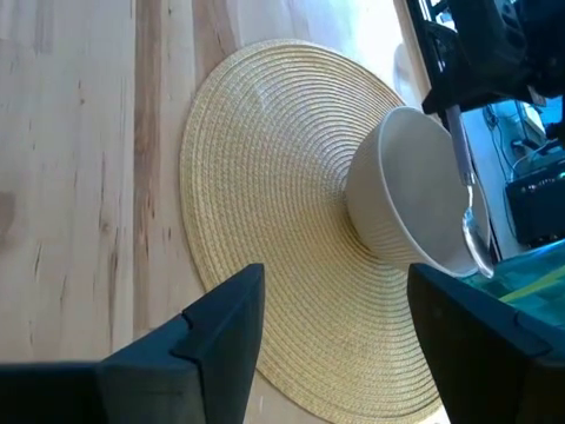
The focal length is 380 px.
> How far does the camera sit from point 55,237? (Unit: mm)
207 mm
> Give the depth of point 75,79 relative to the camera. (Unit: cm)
24.4 cm
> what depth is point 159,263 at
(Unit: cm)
23.3 cm
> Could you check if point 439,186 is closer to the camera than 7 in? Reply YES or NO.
NO
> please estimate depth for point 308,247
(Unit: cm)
30.1 cm
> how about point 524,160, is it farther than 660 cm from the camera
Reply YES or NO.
NO
